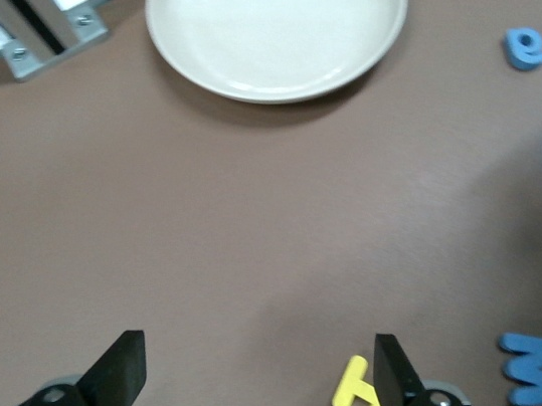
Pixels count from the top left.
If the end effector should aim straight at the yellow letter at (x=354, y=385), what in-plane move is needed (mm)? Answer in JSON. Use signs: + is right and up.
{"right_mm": 50, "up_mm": -44}

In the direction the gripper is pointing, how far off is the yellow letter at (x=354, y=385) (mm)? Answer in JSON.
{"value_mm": 52}

